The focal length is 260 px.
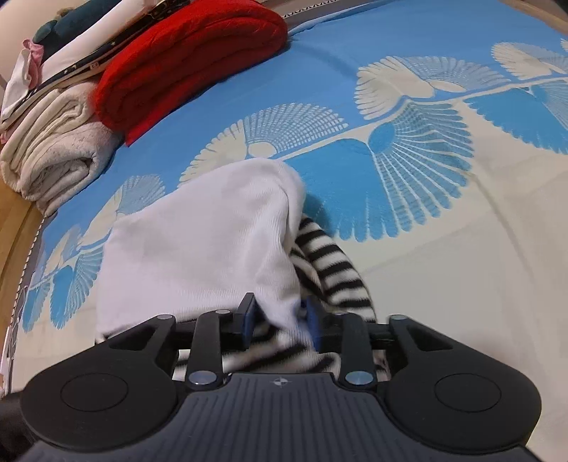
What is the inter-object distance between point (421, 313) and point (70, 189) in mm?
1046

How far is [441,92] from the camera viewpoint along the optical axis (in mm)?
273

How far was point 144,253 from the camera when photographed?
211mm

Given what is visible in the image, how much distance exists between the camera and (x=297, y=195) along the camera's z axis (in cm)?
19.0

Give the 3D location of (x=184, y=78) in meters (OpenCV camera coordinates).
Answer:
(-0.257, -0.424, 0.581)

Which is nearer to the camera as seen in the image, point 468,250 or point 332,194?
point 468,250

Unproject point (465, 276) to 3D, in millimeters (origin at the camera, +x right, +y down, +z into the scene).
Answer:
(138, 29, 164)

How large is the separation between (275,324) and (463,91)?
0.371 metres

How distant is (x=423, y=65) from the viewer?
0.318 meters

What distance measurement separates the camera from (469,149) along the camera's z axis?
0.705 ft

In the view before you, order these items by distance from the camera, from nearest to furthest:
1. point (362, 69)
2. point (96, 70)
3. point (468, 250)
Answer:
point (468, 250) → point (362, 69) → point (96, 70)

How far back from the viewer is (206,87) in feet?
2.077

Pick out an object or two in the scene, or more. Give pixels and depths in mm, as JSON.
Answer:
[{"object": "red cloth", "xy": [187, 60], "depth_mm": 534}, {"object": "white fabric", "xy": [199, 248], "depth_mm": 192}]

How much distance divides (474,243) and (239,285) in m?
0.181

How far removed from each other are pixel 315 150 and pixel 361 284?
18.4 centimetres

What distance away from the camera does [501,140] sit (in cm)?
20.1

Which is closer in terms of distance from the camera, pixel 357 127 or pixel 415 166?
pixel 415 166

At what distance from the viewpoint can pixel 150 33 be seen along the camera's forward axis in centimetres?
46.8
